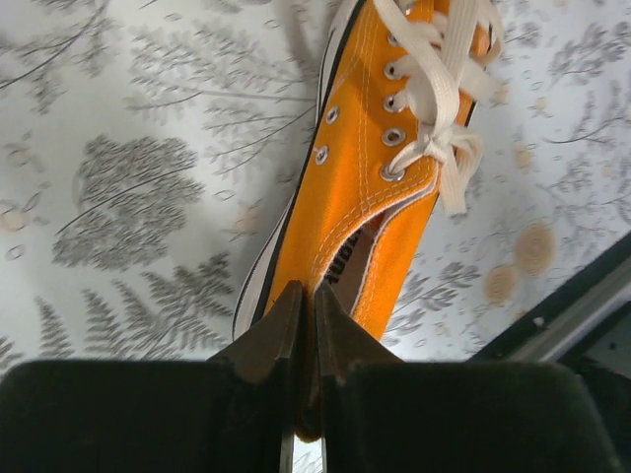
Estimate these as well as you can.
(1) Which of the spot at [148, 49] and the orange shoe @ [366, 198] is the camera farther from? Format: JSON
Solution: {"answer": "spot at [148, 49]"}
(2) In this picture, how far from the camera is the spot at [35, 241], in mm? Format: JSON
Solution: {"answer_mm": 161}
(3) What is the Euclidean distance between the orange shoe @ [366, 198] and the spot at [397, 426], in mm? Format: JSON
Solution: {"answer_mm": 116}
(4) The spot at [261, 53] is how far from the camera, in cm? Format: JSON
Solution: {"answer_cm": 19.0}
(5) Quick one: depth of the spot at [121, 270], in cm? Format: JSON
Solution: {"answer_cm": 17.5}
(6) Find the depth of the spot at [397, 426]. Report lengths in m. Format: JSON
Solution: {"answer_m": 0.031}
